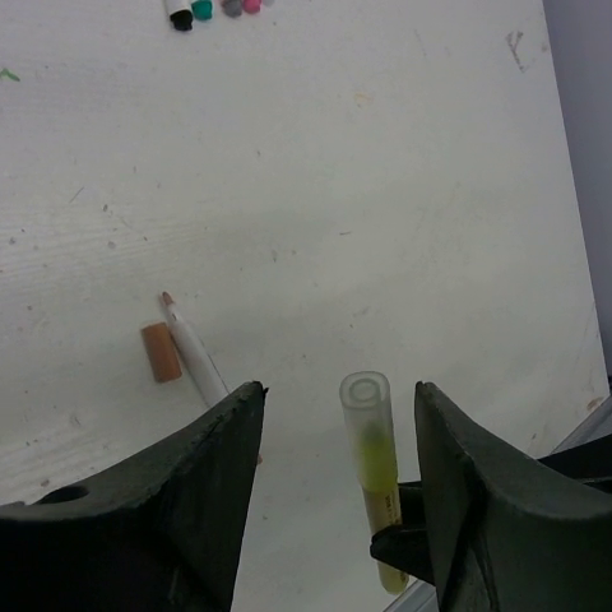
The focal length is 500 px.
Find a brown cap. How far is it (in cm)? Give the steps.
Location: (156, 337)
Endpoints: (152, 325), (170, 380)
Apparent span = sqrt((170 - 152)**2 + (380 - 325)**2) = 58 px
Actual span ~ 3.0 cm
Depth = focal length * actual span / apparent span = 500 * 3.0 / 58 = 25.9 cm
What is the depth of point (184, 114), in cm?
28.1
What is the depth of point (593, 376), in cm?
62.4
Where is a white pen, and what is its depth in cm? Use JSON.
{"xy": [195, 357], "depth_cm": 27.2}
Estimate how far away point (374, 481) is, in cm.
15.5
